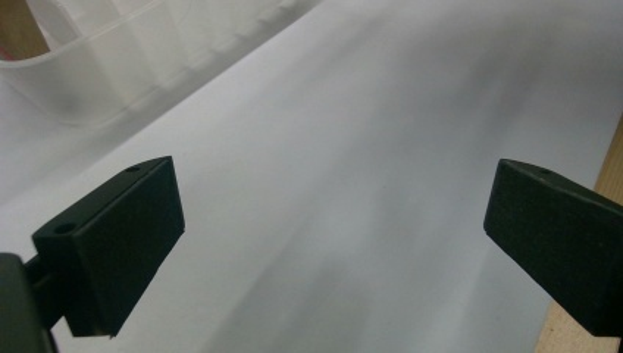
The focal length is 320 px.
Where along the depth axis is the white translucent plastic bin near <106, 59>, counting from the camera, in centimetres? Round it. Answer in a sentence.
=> The estimated depth of the white translucent plastic bin near <106, 59> from the camera is 17 cm.
